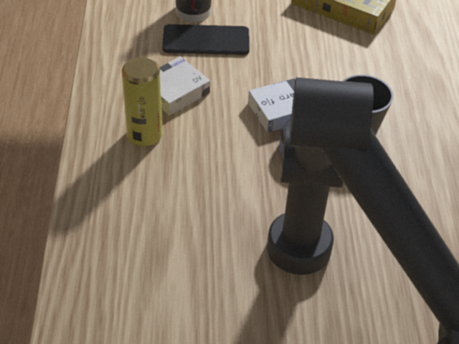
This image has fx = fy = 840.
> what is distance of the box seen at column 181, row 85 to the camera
Approximately 1.3 m
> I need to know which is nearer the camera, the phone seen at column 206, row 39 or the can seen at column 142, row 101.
The can
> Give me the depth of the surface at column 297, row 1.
Approximately 1.5 m
